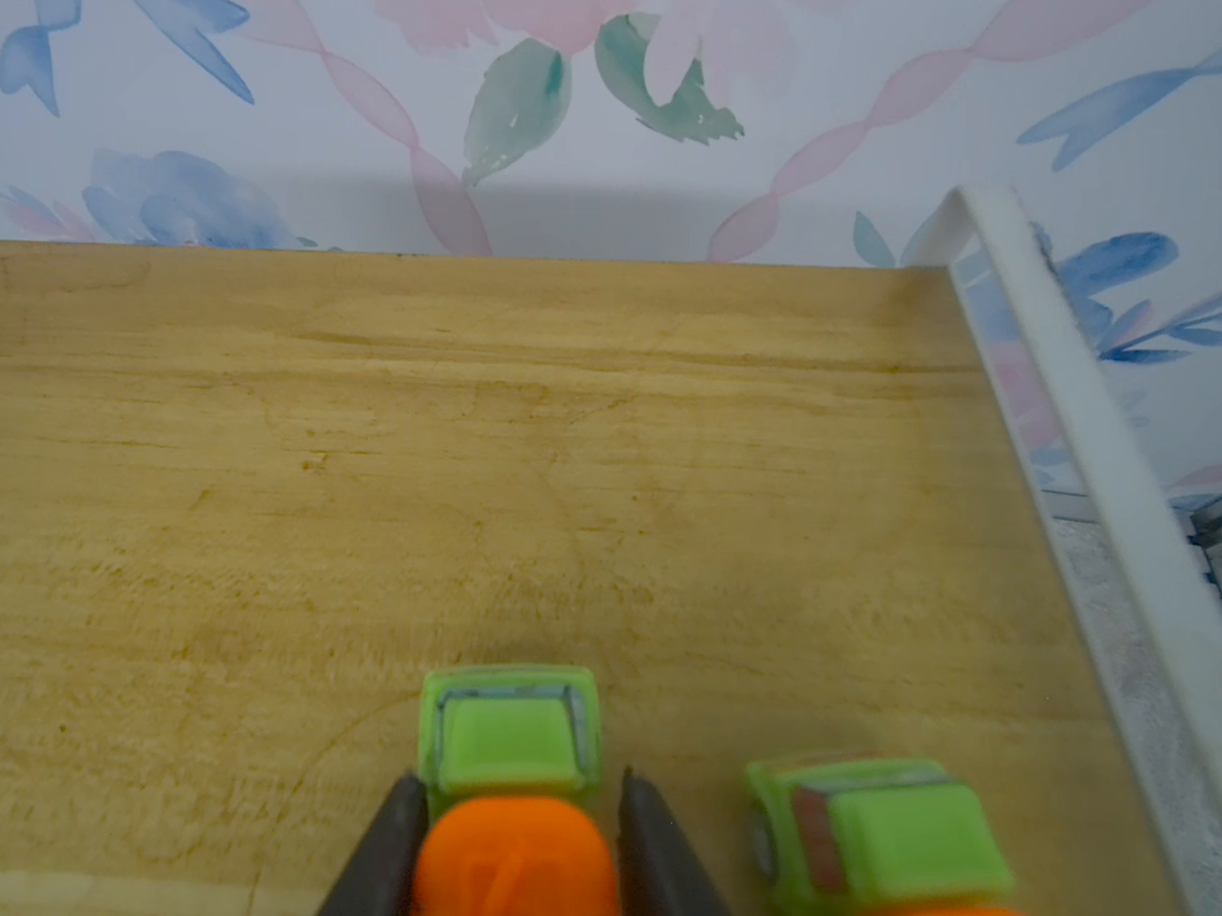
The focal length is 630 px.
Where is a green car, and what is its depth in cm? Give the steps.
Pixel: (509, 721)
Opposite edges: (419, 745), (600, 731)
Size in pixels = √((600 - 419)² + (745 - 731)²) = 182 px
Physical size ≈ 2.6 cm
Depth = focal length × physical size / size in pixels = 630 × 2.6 / 182 = 9.0 cm
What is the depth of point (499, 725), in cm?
8.7
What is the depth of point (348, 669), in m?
0.12
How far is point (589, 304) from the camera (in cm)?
16.5
